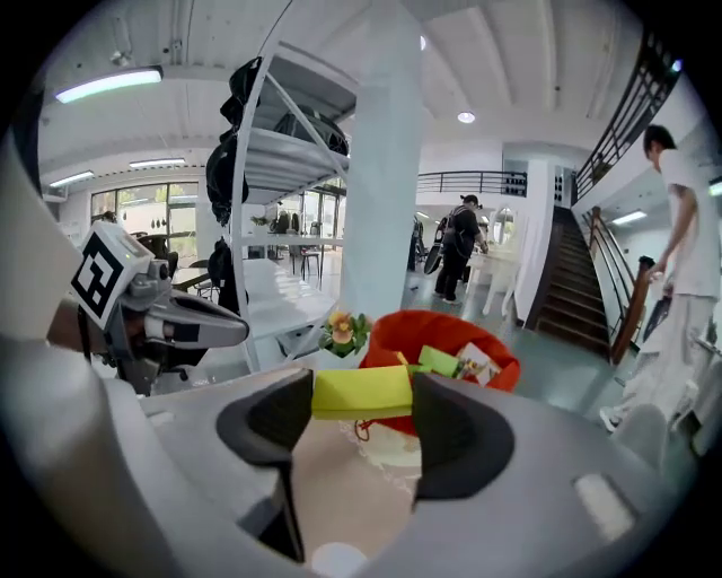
Query: Which object lies further away from the lens, the yellow block seen at (361, 391) or the surface at (226, 316)? Reply in plain English.
Result: That's the surface at (226, 316).
Query: Roughly how far is the yellow block seen at (361, 391) from the red container seen at (442, 343) in the actual scene? Roughly is fine. Reply in plain English.
Result: Straight line: 21 cm.
Query: Range to the surface at (433, 155)? Roughly is fine. Reply in plain English.
Result: Looks like 472 cm.
Query: distance from camera to the surface at (260, 196)? Roughly is fine. Reply in plain English.
Result: It's 143 cm away.
Query: How far back from the lens is the red container seen at (442, 343)? Roughly is fine. Reply in plain English.
Result: The camera is 26 cm from the red container seen at (442, 343).
Query: Compare the depth of the surface at (246, 326) and the surface at (426, 362); which is closer to the camera? Reply in plain English.
Result: The surface at (246, 326) is closest.
